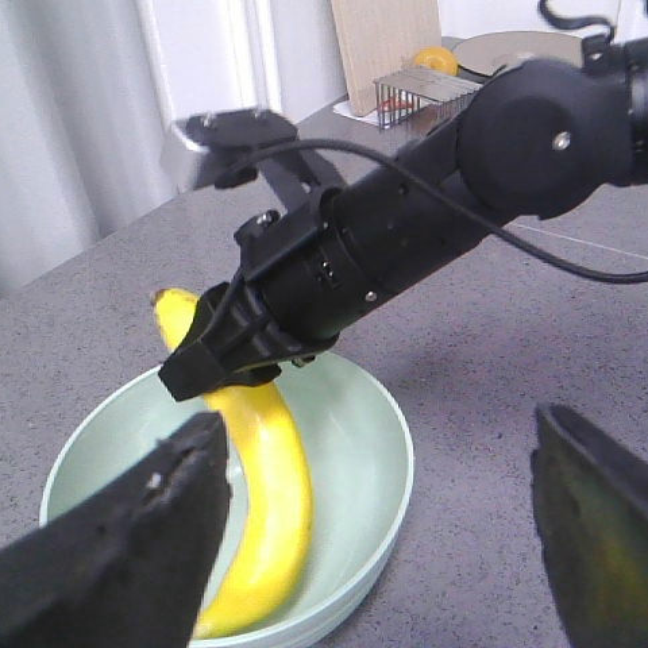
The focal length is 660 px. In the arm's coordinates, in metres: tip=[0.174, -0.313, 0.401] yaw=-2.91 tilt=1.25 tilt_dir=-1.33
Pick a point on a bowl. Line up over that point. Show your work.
Bowl: at (354, 431)
Where the gripper would land: below the image
Error right in the image ≈ -0.011 m
Error up in the image ≈ 0.213 m
Image right, in the arm's axes = (cos(yaw), sin(yaw)) = (cos(-2.91), sin(-2.91)) = (-0.973, -0.230)
Image up, in the arm's axes = (-sin(yaw), cos(yaw)) = (0.230, -0.973)
Move = error right · image right + error up · image up = -0.011 · (-0.973, -0.230) + 0.213 · (0.230, -0.973) = (0.060, -0.205) m
New position = tip + move = (0.174, -0.313) + (0.060, -0.205) = (0.234, -0.518) m
Length of the move = √(0.060² + (-0.205)²) = 0.214 m
Lined up already (within 0.02 m)? 0.214 ≥ 0.02, so no
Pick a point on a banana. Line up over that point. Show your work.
Banana: at (263, 573)
Where the gripper would land: below the image
Error right in the image ≈ -0.054 m
Error up in the image ≈ 0.109 m
Image right, in the arm's axes = (cos(yaw), sin(yaw)) = (cos(-2.91), sin(-2.91)) = (-0.973, -0.230)
Image up, in the arm's axes = (-sin(yaw), cos(yaw)) = (0.230, -0.973)
Move = error right · image right + error up · image up = -0.054 · (-0.973, -0.230) + 0.109 · (0.230, -0.973) = (0.078, -0.094) m
New position = tip + move = (0.174, -0.313) + (0.078, -0.094) = (0.252, -0.407) m
Length of the move = √(0.078² + (-0.094)²) = 0.122 m
Lined up already (within 0.02 m)? 0.122 ≥ 0.02, so no
